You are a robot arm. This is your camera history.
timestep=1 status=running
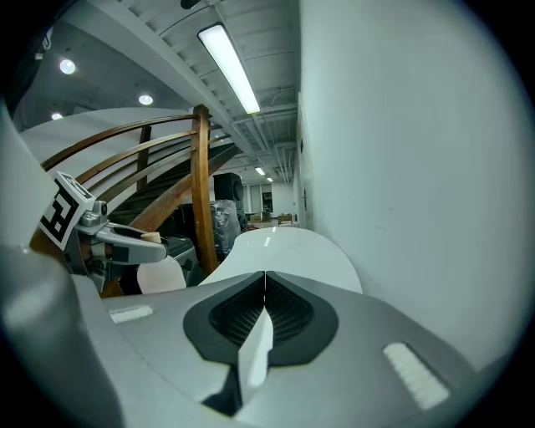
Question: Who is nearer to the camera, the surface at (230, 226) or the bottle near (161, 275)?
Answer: The bottle near (161, 275).

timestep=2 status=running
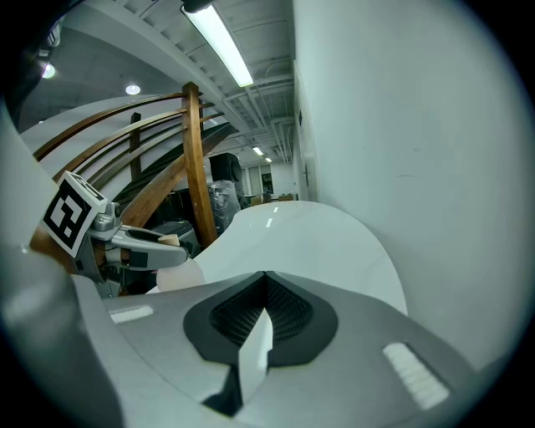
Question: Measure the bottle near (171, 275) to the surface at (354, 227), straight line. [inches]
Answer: 18.3 inches.

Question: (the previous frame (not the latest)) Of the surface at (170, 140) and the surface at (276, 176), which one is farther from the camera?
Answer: The surface at (276, 176).

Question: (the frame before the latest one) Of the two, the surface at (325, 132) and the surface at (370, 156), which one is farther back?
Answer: The surface at (325, 132).

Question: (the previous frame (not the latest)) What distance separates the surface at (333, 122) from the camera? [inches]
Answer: 18.1 inches.

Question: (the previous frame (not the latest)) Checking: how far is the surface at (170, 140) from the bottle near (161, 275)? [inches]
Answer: 50.6 inches.

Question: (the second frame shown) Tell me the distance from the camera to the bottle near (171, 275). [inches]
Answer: 5.4 inches.

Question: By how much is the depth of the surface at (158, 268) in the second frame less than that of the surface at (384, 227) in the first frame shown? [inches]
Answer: 4.6 inches.

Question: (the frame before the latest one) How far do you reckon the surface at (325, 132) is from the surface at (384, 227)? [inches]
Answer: 23.6 inches.

